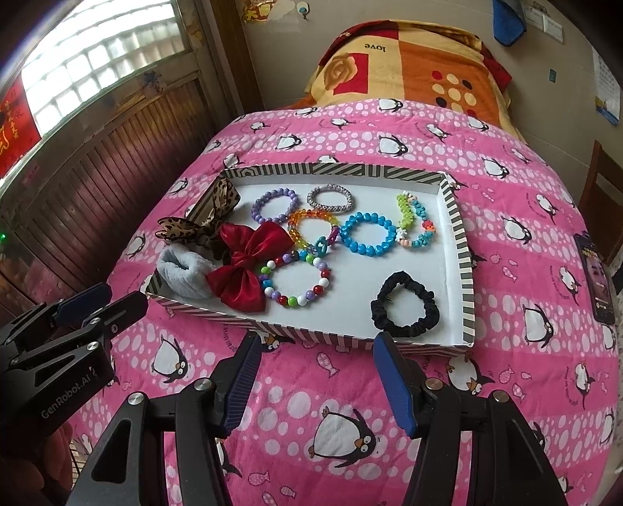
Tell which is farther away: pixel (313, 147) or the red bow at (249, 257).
pixel (313, 147)

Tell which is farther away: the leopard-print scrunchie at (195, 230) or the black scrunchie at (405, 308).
the leopard-print scrunchie

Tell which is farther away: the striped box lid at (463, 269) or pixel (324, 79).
pixel (324, 79)

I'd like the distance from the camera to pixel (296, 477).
~14.5 centimetres

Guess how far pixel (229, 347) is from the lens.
~21.7 centimetres

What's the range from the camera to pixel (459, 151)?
~32.4 centimetres

